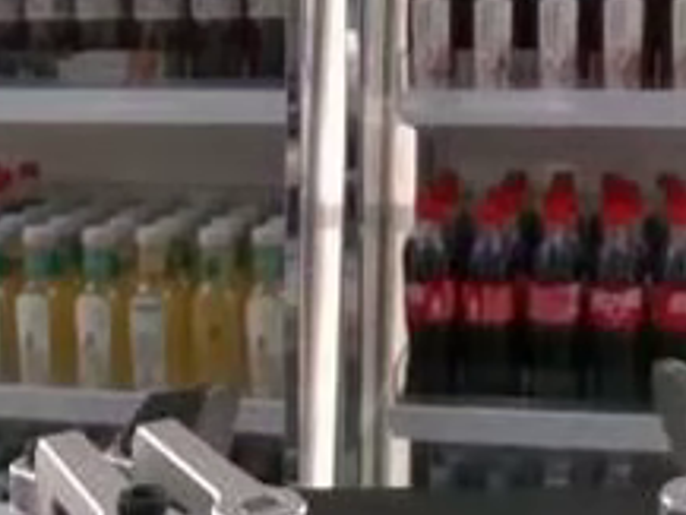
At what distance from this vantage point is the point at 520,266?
1188mm

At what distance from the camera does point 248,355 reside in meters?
1.26

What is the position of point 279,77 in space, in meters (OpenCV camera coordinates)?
(-0.073, -0.214, 1.240)

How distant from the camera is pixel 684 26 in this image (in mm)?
1120

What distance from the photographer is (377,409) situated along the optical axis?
1.20 m

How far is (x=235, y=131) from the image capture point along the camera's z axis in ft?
5.16

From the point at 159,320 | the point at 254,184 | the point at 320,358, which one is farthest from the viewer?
the point at 254,184

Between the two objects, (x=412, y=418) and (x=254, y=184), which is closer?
(x=412, y=418)

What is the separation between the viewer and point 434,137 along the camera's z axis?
4.872ft

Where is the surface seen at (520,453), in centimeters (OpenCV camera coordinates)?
(23.4, 25.3, 138.0)

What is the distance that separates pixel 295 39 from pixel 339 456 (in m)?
0.44

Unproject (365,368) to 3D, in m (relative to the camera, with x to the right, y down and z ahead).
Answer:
(0.027, 0.120, 1.172)

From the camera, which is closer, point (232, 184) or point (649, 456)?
point (649, 456)

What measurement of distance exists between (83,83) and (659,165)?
2.539 feet

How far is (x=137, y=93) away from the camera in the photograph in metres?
1.23

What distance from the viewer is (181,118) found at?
1.23 m

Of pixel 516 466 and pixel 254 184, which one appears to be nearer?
pixel 516 466

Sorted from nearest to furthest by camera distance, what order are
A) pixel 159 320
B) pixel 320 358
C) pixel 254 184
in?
pixel 320 358, pixel 159 320, pixel 254 184

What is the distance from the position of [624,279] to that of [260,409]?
43.5 centimetres

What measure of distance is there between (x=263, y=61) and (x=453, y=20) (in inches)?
9.21

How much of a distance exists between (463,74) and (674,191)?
0.29 metres

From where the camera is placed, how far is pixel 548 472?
134.9 centimetres

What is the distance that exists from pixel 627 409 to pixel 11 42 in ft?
2.83
